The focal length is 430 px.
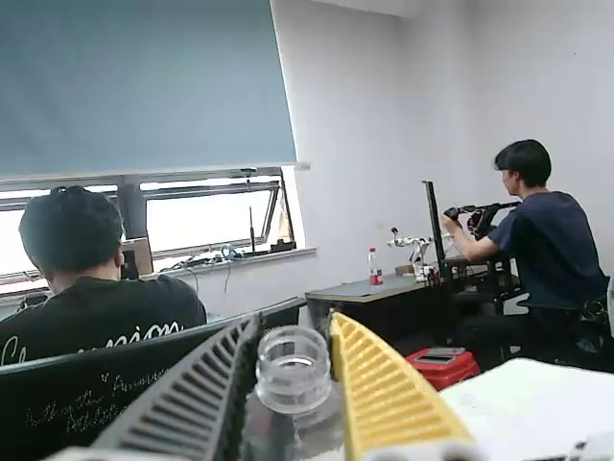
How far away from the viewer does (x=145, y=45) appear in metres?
2.210

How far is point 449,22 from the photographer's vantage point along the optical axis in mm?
3134

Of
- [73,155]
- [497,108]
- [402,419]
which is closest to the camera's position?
[402,419]

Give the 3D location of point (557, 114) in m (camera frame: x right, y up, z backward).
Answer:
(1.500, 0.721, -2.605)

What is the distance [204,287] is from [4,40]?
1498 mm

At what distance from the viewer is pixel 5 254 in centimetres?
211.4

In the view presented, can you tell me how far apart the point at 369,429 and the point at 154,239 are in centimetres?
250.7

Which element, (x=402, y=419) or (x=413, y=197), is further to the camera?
(x=413, y=197)

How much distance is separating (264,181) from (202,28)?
90.9 centimetres

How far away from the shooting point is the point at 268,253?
2660mm

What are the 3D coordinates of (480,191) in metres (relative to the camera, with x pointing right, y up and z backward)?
(1.211, 0.305, -3.046)

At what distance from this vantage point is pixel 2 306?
2.070 metres

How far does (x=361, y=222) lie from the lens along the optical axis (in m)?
2.913

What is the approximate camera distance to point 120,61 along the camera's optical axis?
7.056 ft

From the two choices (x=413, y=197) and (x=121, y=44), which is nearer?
(x=121, y=44)

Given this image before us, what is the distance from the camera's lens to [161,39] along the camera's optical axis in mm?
2248

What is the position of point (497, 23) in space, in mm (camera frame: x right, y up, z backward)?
(1249, 1390, -2859)

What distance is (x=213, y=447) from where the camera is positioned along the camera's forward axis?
80 millimetres

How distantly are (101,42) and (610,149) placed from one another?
2.727m

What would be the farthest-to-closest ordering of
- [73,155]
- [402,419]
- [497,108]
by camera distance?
[497,108], [73,155], [402,419]

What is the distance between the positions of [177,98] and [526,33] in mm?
2165

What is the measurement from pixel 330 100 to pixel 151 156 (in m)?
1.286

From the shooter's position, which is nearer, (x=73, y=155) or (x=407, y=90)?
(x=73, y=155)
